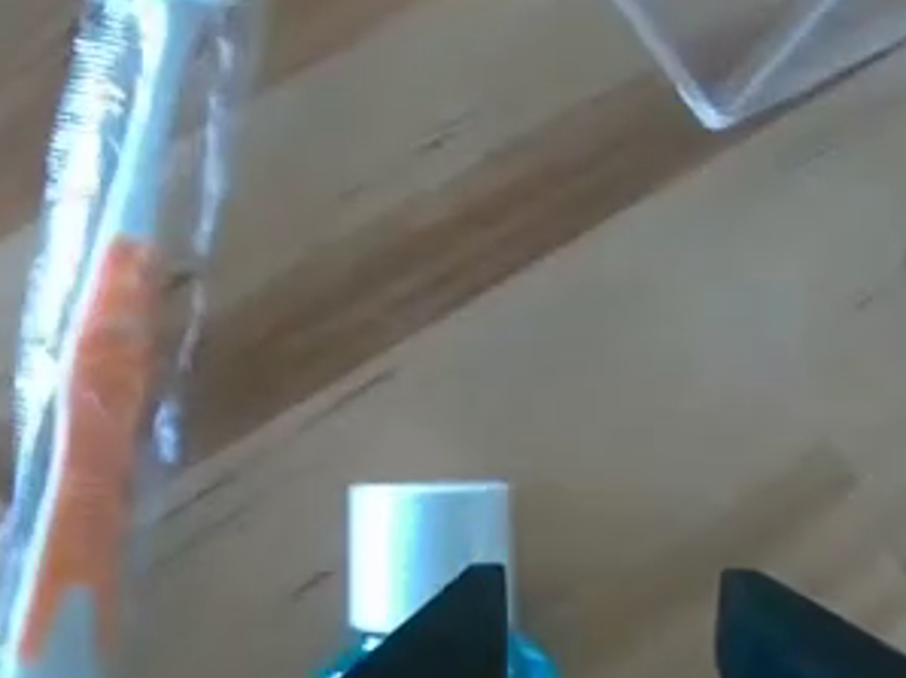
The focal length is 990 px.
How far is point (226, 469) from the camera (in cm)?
14.4
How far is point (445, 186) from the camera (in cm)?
14.9
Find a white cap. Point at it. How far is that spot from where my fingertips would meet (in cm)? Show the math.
Where the fingertips would meet: pixel (605, 619), depth ≈ 11.0 cm
White cap: pixel (427, 548), depth ≈ 14.5 cm
Forward = object depth - fingertip depth = 14.5 - 11.0 = 3.5 cm
Right of the fingertips ≈ -2.3 cm
Down from the fingertips ≈ -0.4 cm
Distance = √(forward² + right² + down²) = √(3.5² + (-2.3)² + (-0.4)²) = 4.2 cm
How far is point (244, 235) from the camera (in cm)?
14.6
